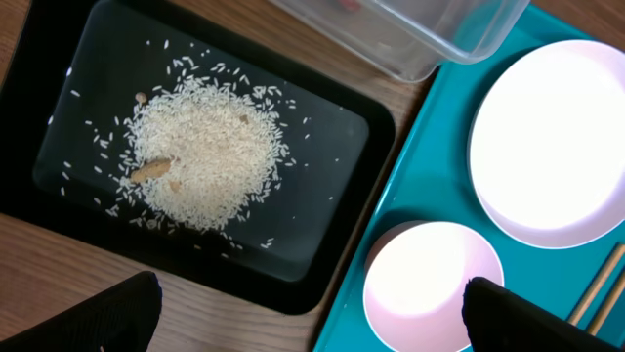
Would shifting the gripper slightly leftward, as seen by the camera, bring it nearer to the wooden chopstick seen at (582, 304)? no
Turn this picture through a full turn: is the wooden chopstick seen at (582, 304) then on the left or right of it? right
